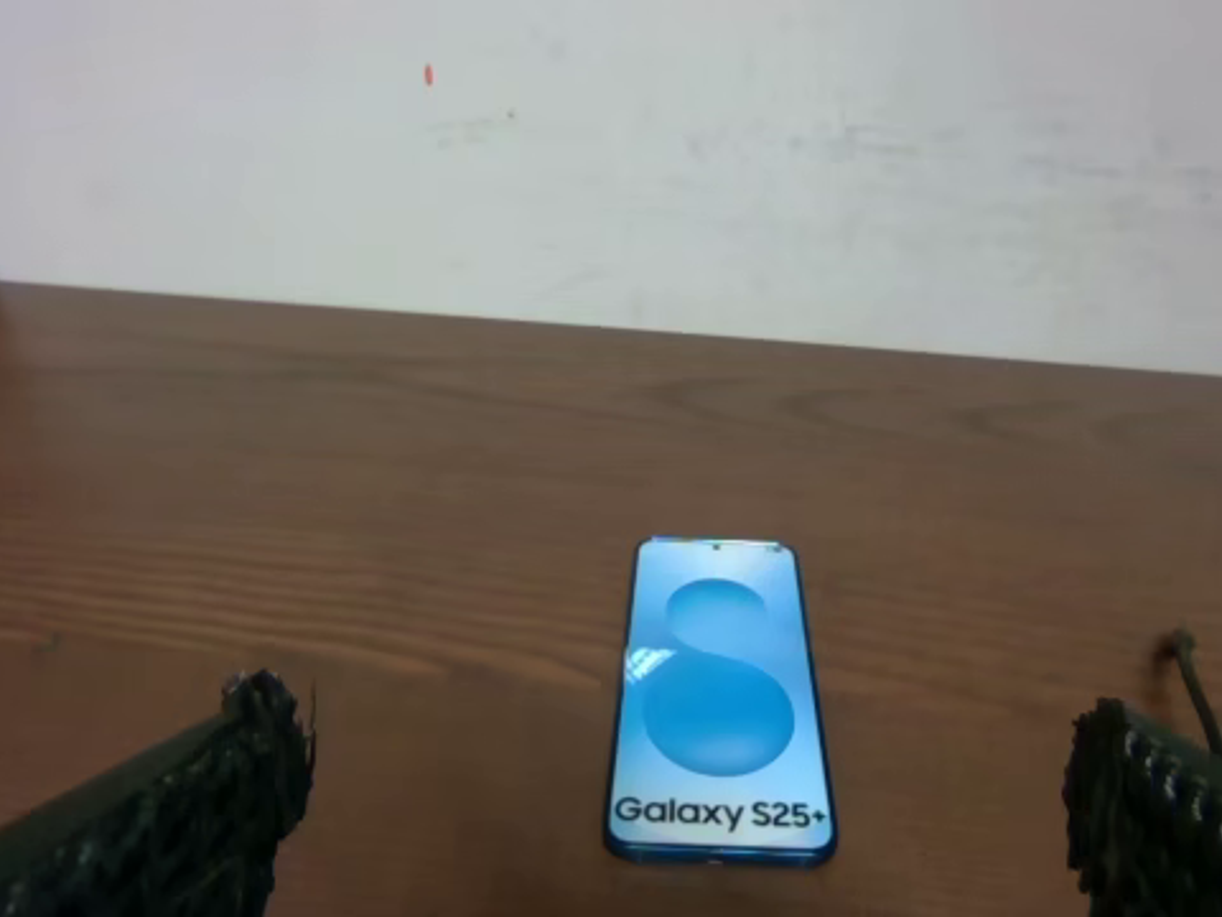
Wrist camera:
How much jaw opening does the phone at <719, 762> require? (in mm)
It's about 74 millimeters across.
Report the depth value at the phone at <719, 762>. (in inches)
It's 11 inches away.
